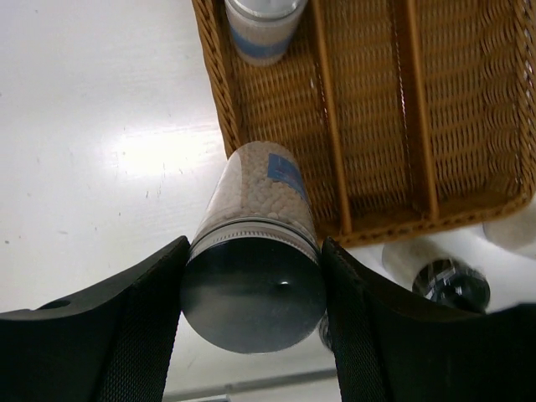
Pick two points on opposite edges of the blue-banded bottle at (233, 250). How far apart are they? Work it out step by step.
Real size: about 5.1 cm
Endpoints: (189, 257), (315, 239)
Size in the image = sqrt((315 - 189)^2 + (257 - 239)^2) = 127 px
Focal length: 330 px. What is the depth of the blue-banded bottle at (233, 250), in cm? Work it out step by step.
Distance from the camera = focal length * real size / size in the image = 330 * 5.1 / 127 = 13.3 cm
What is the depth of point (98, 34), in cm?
34.8
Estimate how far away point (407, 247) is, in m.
0.364
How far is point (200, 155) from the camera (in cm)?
37.5
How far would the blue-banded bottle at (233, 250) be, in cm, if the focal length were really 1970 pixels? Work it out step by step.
Distance from the camera = focal length * real size / size in the image = 1970 * 5.1 / 127 = 79.1 cm
